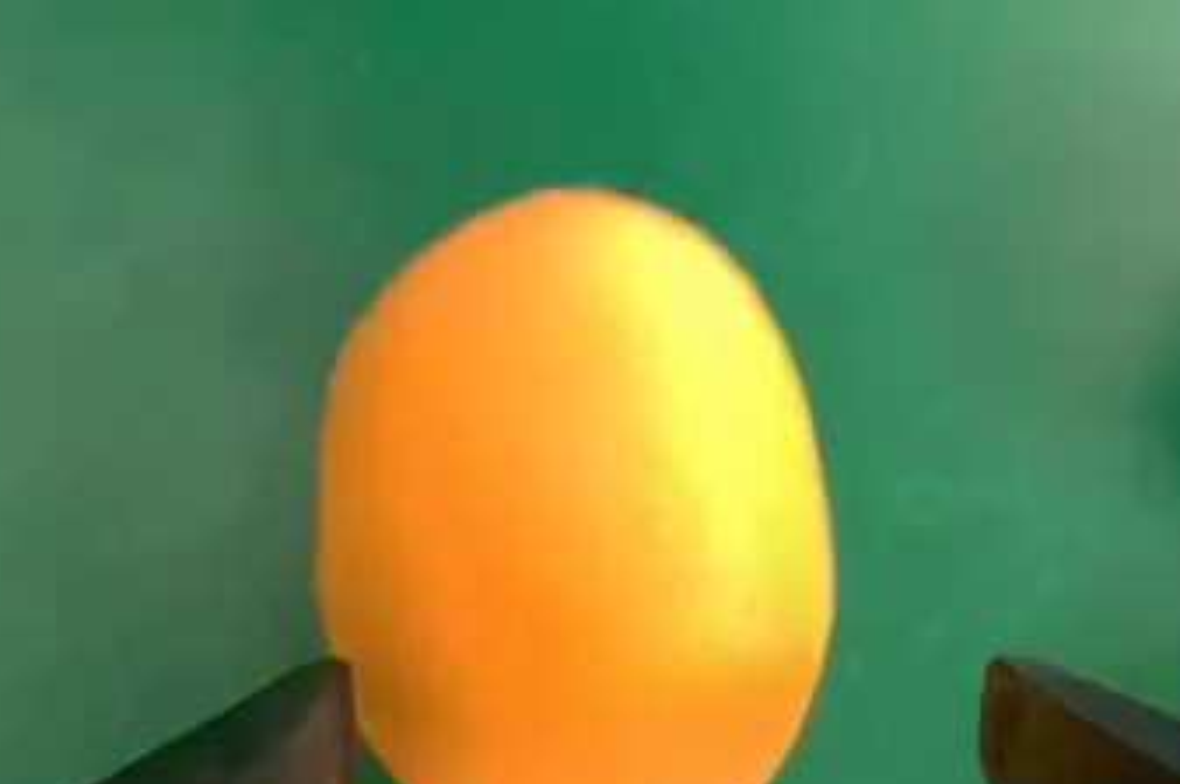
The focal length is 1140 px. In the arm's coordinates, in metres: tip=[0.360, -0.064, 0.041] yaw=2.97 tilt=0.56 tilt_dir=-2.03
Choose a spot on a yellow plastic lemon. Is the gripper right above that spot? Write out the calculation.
Yellow plastic lemon: at (572, 481)
Going straight down, the gripper lands at: (685, 702)
Error right in the picture ≈ -0.012 m
Error up in the picture ≈ 0.021 m
Picture right, in the arm's axes = (cos(yaw), sin(yaw)) = (cos(2.97), sin(2.97)) = (-0.985, 0.171)
Picture up, in the arm's axes = (-sin(yaw), cos(yaw)) = (-0.171, -0.985)
Move = error right * picture right + error up * picture up = -0.012 * (-0.985, 0.171) + 0.021 * (-0.171, -0.985) = (0.008, -0.023) m
New position = tip + move = (0.360, -0.064) + (0.008, -0.023) = (0.368, -0.087) m
Length of the move = sqrt(0.008^2 + (-0.023)^2) = 0.024 m
Lined up (within 0.02 m)? 0.024 >= 0.02, so no
